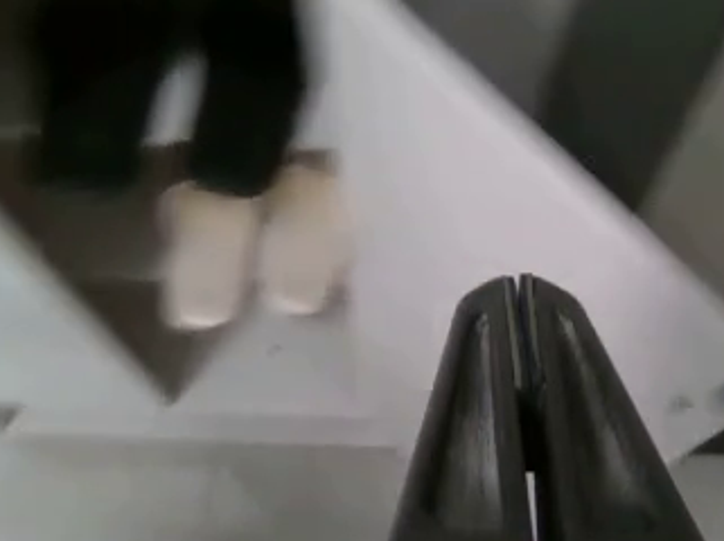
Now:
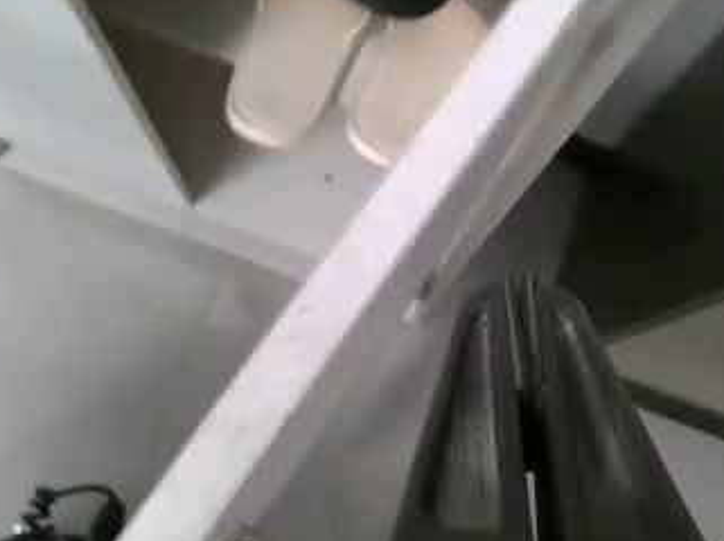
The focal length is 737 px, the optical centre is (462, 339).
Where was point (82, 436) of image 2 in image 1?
out of view
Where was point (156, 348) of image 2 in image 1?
out of view
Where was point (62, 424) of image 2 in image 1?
out of view
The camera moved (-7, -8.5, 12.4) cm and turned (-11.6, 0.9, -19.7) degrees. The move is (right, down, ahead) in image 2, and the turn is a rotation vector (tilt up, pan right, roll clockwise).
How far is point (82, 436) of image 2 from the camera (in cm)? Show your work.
Same point in image 1: out of view, so can't triangulate
Estimated depth: about 90.4 cm
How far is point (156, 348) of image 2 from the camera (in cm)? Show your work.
Same point in image 1: out of view, so can't triangulate
Estimated depth: about 91.6 cm
